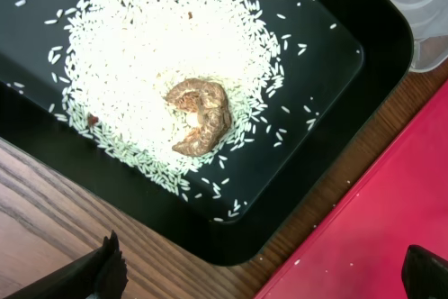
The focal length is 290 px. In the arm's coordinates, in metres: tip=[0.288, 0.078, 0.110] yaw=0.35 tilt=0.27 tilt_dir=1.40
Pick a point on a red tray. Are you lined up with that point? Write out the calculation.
Red tray: at (436, 198)
Where the gripper would land: (239, 168)
Gap right in the image ≈ 0.166 m
Gap up in the image ≈ -0.031 m
Image right, in the arm's axes = (cos(yaw), sin(yaw)) = (cos(0.35), sin(0.35)) = (0.939, 0.343)
Image up, in the arm's axes = (-sin(yaw), cos(yaw)) = (-0.343, 0.939)
Move = gap right × image right + gap up × image up = 0.166 × (0.939, 0.343) + (-0.031) × (-0.343, 0.939) = (0.167, 0.028) m
Target = tip + move = (0.288, 0.078) + (0.167, 0.028) = (0.455, 0.106) m
Length of the move = √(0.167² + 0.028²) = 0.169 m
Lined up (within 0.02 m)? 0.169 ≥ 0.02, so no
